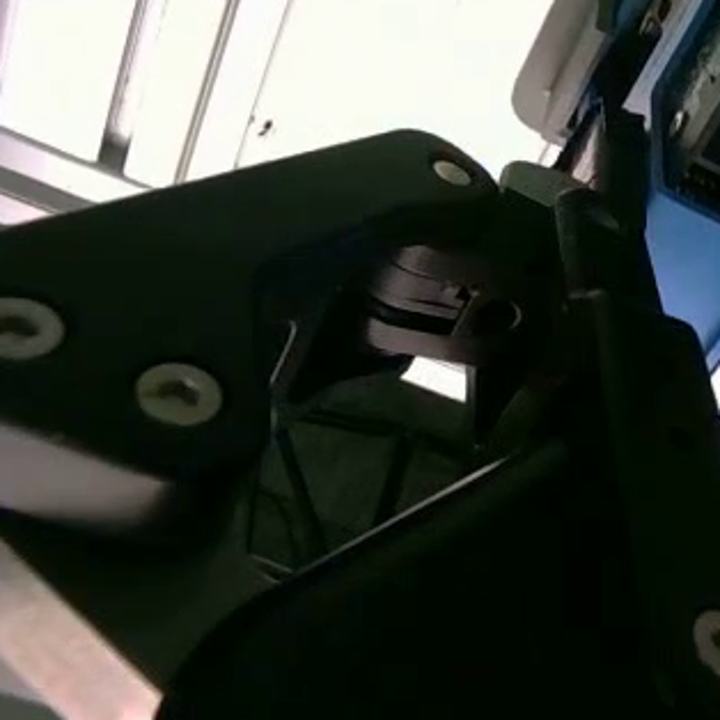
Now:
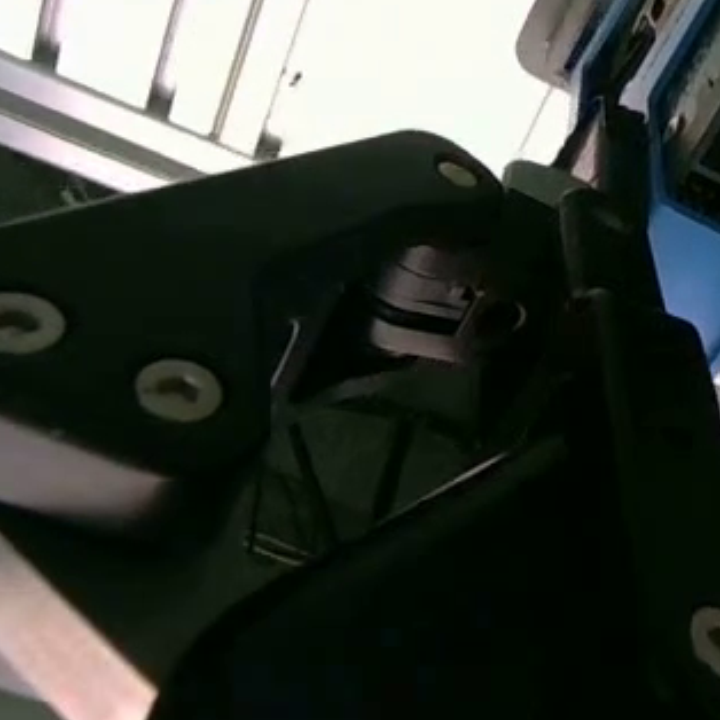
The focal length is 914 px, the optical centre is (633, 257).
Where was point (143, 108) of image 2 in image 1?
[94, 161]
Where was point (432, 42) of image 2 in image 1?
[419, 86]
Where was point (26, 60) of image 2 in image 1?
out of view
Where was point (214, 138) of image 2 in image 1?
hidden
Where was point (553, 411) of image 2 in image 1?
on the gripper
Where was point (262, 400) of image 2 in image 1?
on the gripper
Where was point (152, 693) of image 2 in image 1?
on the gripper
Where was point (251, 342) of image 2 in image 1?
on the gripper
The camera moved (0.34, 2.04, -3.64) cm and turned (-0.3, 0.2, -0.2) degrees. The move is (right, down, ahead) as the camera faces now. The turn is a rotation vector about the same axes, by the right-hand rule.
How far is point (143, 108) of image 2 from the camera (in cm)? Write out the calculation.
Same point in image 1: (94, 161)
Lens distortion: small
Corrected for the turn = (94, 161) rotated by (0.3, -0.2, 0.2) degrees = (90, 154)
Shift in x = 90 − 143 = -53 px
Pixels from centre = 90 − 633 = -543 px
Depth = (focal length × move right − pixels from centre × move ahead) / shift = (914 × 0.34 − (-543) × (-3.64)) / (-53) = (310.76 − 1976.52) / (-53) = -1665.76 / (-53) = 31.4 cm
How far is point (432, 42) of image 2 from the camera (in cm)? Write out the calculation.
Same point in image 1: (419, 86)
Lens distortion: small
Corrected for the turn = (419, 86) rotated by (0.3, -0.2, 0.2) degrees = (416, 80)
Shift in y = 80 − 42 = 38 px
Pixels from centre = 80 − 257 = -177 px
Depth = (focal length × move down − pixels from centre × move ahead) / shift = (914 × 2.04 − (-177) × (-3.64)) / 38 = (1864.56 − 644.28) / 38 = 1220.28 / 38 = 32.1 cm
